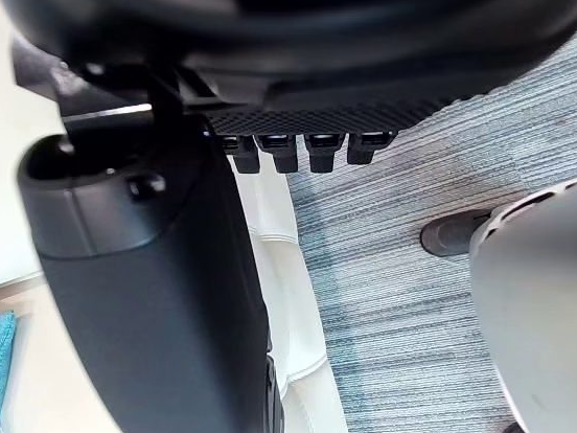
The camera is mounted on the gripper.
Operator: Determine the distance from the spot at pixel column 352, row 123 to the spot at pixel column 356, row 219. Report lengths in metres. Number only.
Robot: 0.51
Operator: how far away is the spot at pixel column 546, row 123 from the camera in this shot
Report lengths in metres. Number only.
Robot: 0.47
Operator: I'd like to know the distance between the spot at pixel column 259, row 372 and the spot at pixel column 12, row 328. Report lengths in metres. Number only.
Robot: 0.40
